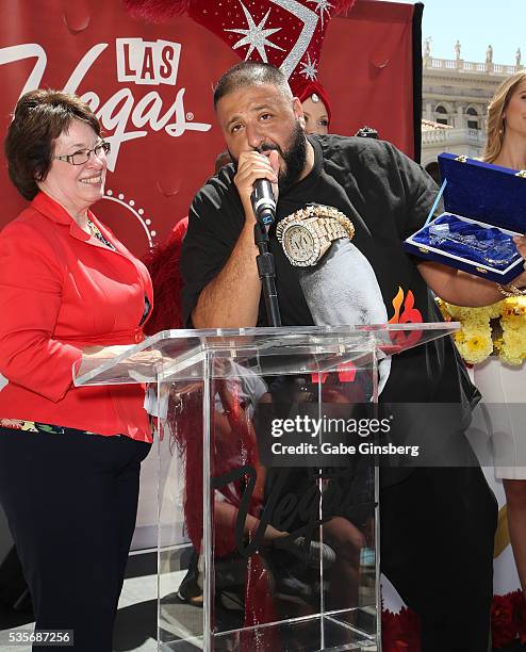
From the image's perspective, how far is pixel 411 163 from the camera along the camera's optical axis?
2100 mm

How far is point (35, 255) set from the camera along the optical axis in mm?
1858

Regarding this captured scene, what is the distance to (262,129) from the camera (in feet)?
6.32

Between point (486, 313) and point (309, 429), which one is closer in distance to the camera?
point (309, 429)

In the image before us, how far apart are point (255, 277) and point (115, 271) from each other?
0.47 m

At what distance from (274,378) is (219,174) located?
94cm

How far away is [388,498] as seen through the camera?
1977 mm

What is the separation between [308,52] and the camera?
13.3ft

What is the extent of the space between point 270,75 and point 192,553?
119 centimetres

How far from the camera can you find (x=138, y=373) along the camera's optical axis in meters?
1.40

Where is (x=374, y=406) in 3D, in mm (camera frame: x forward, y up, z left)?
(1361, -128, -177)

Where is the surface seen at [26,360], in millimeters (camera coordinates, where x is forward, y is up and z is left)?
(1788, -72, 495)

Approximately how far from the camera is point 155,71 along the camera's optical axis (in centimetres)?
380

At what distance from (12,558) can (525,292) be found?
2.27 metres

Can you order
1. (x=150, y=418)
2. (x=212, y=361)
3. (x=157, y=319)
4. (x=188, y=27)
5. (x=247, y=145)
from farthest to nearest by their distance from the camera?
(x=188, y=27) > (x=157, y=319) > (x=150, y=418) > (x=247, y=145) > (x=212, y=361)

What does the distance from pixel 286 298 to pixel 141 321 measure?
38 cm

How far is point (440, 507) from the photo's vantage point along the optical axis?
1.97 meters

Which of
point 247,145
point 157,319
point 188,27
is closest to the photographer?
point 247,145

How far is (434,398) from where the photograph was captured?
2.01 m

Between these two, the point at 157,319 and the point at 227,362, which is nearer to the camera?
the point at 227,362

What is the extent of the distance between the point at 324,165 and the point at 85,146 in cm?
57

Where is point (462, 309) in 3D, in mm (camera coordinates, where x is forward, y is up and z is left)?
(2762, 53, -644)

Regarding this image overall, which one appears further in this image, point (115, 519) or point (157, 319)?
point (157, 319)
